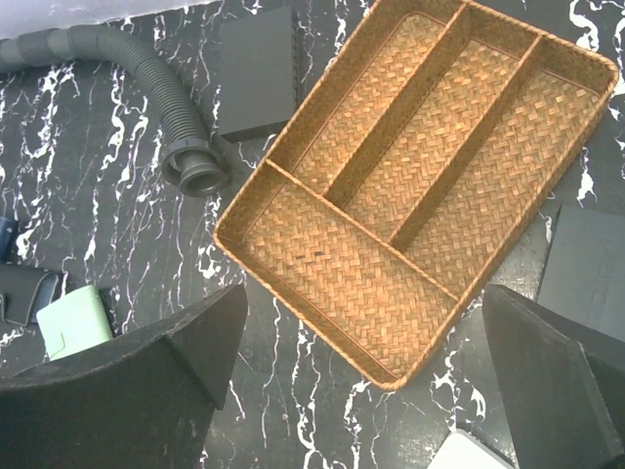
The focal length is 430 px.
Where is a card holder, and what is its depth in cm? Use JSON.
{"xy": [16, 293], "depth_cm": 54.3}
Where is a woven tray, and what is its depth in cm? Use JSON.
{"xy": [378, 215], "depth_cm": 46.1}
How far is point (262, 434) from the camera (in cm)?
44.7
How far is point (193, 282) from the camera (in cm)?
50.8
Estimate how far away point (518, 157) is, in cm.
43.4
